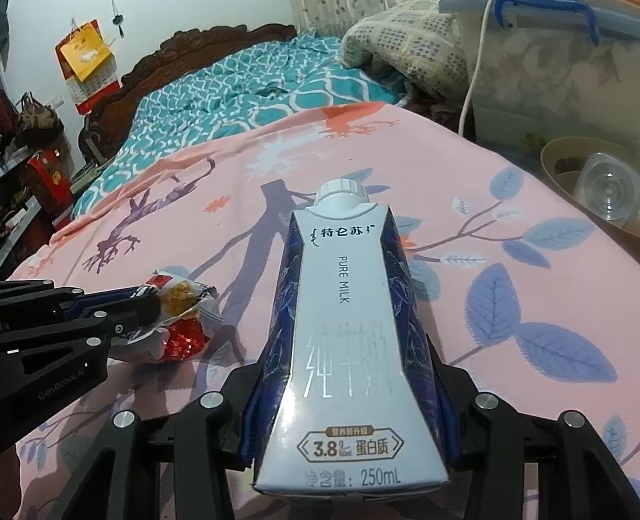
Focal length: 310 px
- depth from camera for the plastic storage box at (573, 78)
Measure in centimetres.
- ~24.5 centimetres
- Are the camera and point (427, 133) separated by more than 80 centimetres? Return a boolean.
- false
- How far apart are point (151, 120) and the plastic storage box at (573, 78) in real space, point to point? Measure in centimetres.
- ~197.0 centimetres
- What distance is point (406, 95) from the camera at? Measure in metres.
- ~0.595 metres
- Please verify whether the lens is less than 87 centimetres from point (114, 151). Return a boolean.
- false
